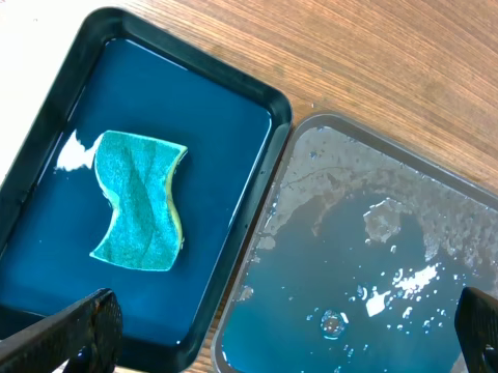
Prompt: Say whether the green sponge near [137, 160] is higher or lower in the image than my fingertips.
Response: Higher.

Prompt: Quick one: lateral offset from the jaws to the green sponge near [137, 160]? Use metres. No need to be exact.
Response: Left by 0.13 m.

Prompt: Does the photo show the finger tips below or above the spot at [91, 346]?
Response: Above.

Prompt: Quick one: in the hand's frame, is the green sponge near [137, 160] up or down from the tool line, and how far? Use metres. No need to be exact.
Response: Down by 0.03 m.

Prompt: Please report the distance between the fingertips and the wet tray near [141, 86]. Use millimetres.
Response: 279 mm.

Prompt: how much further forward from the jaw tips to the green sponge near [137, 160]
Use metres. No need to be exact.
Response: 0.19 m.

